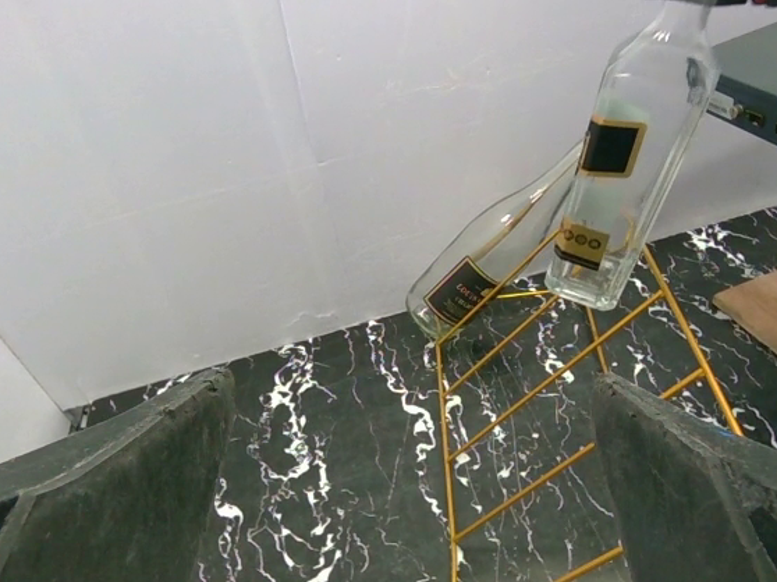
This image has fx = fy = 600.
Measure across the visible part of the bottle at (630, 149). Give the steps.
Physical span ≈ 6.5 cm
Opposite edges: (588, 131), (676, 169)
Apparent span = sqrt((676 - 588)^2 + (169 - 131)^2) = 96 px
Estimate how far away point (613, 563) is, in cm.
51.6
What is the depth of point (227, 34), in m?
0.577
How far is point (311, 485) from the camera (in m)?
0.623
